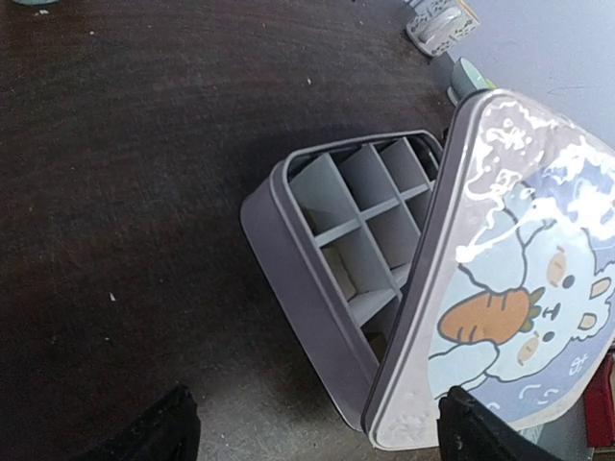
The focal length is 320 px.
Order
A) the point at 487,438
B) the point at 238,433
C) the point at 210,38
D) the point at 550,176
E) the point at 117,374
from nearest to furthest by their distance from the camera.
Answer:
1. the point at 487,438
2. the point at 550,176
3. the point at 117,374
4. the point at 238,433
5. the point at 210,38

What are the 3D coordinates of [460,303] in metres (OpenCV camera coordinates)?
(0.058, 0.025, 0.119)

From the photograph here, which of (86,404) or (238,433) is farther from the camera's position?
(238,433)

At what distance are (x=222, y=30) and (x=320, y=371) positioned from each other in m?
0.29

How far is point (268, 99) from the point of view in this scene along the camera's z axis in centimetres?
24.8

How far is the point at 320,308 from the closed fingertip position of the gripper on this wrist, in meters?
0.07

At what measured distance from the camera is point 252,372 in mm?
171

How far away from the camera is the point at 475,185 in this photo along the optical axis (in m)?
0.10

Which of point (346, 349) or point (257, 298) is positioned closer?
point (346, 349)

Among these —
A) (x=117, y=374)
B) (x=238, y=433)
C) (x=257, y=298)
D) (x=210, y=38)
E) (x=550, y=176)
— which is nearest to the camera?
(x=550, y=176)

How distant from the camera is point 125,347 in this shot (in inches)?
5.42

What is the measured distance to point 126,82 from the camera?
0.18 meters

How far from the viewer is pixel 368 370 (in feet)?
0.51

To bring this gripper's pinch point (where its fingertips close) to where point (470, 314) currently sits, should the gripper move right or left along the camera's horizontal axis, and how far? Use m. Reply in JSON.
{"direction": "right", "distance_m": 0.063}

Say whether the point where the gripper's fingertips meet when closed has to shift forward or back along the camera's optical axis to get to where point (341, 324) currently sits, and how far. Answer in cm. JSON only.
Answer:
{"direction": "forward", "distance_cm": 6.5}

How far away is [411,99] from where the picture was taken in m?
0.40

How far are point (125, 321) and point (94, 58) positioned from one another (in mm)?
184

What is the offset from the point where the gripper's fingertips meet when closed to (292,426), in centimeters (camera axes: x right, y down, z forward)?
(-1.5, 5.9, 7.9)

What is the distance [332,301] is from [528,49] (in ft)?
2.46

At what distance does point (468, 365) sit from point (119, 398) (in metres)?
0.17

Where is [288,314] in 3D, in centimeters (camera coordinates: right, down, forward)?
(-1.6, 4.5, 19.3)

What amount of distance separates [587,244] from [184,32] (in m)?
0.32

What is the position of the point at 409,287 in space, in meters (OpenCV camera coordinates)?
(0.036, 0.018, 0.120)

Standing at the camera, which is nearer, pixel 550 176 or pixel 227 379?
pixel 550 176

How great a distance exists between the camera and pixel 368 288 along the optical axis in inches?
7.77

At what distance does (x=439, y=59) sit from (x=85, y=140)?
2.097 ft

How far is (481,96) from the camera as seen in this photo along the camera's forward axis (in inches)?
3.93
